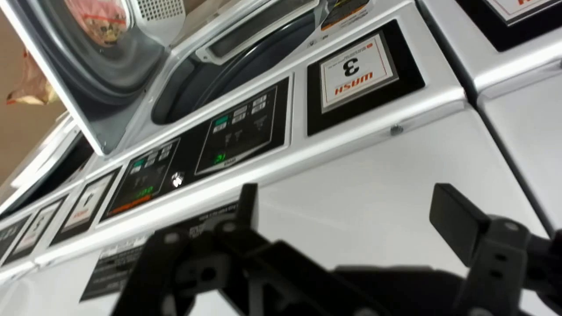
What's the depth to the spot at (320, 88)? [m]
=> The camera is 0.370 m from the spot at (320, 88).
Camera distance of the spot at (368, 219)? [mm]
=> Depth: 244 mm.
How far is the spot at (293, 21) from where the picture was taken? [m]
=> Depth: 0.884 m.
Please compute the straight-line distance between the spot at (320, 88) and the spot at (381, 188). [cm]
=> It's about 16.0 cm.
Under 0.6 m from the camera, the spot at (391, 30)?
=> yes
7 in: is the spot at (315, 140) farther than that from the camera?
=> yes
